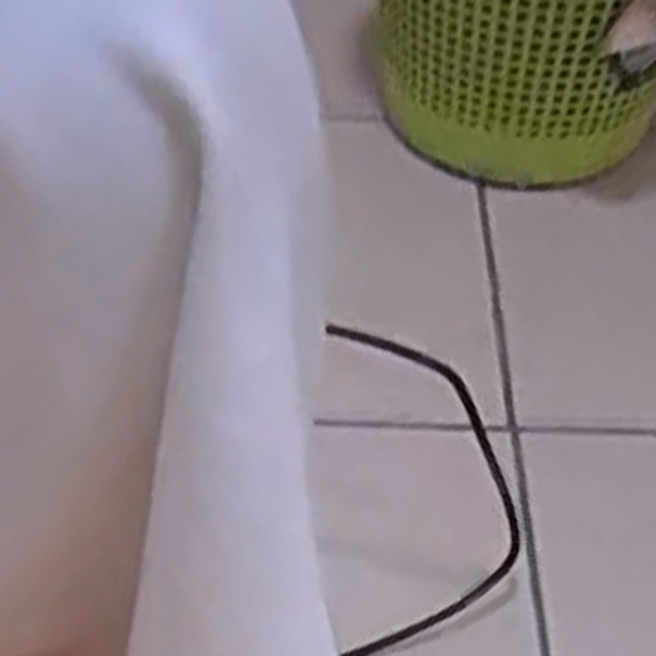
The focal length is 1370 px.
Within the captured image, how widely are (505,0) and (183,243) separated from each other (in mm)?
670

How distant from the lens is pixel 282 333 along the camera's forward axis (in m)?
0.272

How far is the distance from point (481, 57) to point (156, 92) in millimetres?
689

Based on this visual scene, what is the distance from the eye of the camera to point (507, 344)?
2.818 feet

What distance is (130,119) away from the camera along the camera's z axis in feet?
0.764

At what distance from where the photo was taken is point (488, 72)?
0.904 metres

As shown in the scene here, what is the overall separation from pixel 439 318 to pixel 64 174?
0.688 metres

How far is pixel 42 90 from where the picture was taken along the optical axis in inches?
8.93

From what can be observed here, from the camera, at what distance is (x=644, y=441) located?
77.6 cm

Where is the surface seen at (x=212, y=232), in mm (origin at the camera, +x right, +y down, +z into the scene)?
(-21, -17, 248)

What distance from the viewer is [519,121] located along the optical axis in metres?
0.933

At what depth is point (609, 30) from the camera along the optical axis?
0.889 meters

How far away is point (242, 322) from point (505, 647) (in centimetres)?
46.6

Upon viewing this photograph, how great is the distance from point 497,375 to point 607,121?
8.32 inches

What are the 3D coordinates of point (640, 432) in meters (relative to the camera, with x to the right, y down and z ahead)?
(0.181, 0.060, 0.790)

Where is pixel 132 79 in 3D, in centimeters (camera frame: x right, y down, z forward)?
(-3.3, -4.2, 23.1)

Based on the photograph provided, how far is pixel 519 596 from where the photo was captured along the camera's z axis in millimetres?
711
